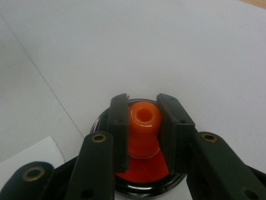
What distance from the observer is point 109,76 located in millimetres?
173

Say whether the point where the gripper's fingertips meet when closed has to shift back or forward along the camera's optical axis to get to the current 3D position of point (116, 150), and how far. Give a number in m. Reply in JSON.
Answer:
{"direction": "back", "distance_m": 0.038}

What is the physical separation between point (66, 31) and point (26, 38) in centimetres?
4.9

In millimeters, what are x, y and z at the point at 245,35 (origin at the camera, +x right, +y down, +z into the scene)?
(134, -77, 219)

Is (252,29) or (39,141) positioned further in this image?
(252,29)

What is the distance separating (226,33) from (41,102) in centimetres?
21.9

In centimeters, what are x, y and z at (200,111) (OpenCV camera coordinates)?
(5.4, 0.9, 14.8)

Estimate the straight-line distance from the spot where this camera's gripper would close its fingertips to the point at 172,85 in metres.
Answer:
0.065

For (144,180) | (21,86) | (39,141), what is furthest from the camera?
(21,86)

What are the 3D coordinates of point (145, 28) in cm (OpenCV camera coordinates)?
(1.6, -8.9, 22.7)

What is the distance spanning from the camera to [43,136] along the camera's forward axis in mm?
133

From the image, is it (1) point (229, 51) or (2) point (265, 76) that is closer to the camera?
(2) point (265, 76)

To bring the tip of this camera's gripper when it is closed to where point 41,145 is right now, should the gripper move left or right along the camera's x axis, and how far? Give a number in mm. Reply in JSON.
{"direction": "left", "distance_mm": 71}

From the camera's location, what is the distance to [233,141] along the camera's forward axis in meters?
0.132

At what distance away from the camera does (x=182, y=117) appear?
0.078 meters

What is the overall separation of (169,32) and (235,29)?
0.084m

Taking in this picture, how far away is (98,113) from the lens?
14.6cm

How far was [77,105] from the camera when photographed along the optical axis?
15.1cm

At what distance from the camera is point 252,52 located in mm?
198

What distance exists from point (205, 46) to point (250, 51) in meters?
0.047

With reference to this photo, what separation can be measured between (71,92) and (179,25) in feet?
0.532

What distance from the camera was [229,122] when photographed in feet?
0.467

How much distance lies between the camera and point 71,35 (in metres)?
0.217

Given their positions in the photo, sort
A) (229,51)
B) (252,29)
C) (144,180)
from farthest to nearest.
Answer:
(252,29), (229,51), (144,180)

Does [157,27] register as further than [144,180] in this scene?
Yes

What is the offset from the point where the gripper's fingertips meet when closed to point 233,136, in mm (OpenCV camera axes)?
(68, 20, 22)

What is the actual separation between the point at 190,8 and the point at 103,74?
176mm
